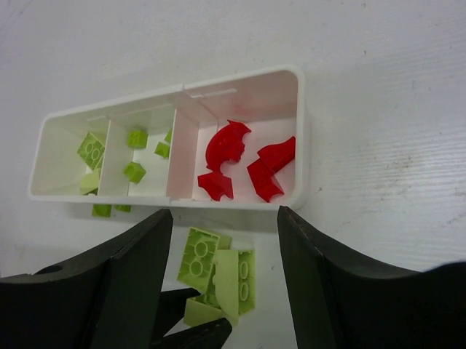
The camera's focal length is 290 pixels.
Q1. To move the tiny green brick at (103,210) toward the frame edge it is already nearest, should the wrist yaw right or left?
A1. right

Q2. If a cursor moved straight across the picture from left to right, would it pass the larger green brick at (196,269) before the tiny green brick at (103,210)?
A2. no

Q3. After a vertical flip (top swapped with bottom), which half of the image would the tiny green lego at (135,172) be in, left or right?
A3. left

